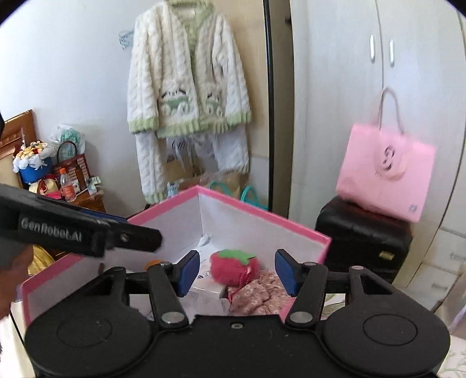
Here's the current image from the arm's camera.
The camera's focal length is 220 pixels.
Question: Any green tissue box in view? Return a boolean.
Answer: False

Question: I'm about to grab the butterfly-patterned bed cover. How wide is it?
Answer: No butterfly-patterned bed cover in view, so I can't say.

Question: Give the pixel coordinates of the fuzzy pink strawberry.
Answer: 233,266

Question: Give a pixel on a pink-rimmed storage box, and its distance along the optical axis in centimetres.
Answer: 262,212, 25 cm

Question: Give the pixel coordinates of a knitted cardigan.
Answer: 186,87

